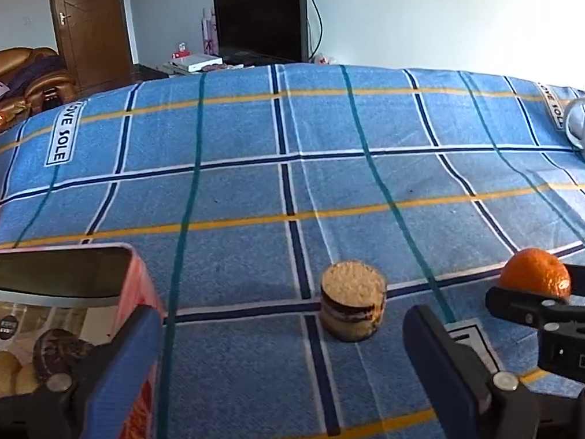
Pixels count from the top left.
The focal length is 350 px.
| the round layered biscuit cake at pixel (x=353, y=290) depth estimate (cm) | 16.5 |
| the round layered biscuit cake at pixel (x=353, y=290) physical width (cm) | 3.1 |
